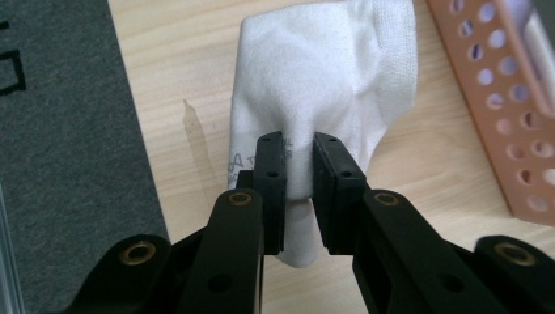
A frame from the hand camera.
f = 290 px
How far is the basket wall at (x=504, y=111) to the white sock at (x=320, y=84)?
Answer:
roughly 0.114 m
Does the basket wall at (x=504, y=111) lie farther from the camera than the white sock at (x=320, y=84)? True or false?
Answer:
true
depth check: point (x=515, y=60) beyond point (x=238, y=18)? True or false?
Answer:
false
